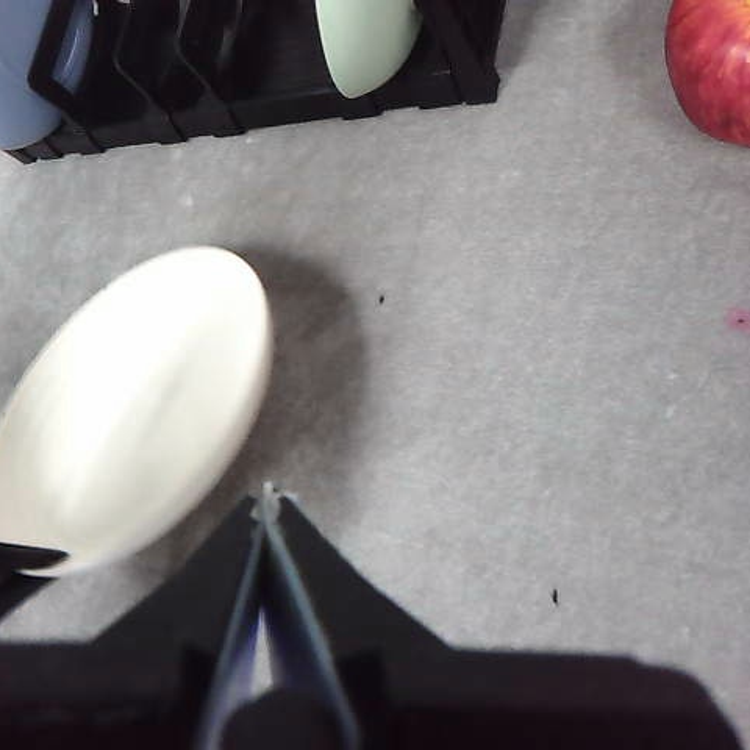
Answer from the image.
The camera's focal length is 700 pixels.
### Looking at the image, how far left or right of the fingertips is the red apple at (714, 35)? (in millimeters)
161 to the right

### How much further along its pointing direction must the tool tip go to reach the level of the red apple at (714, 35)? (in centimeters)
18.0

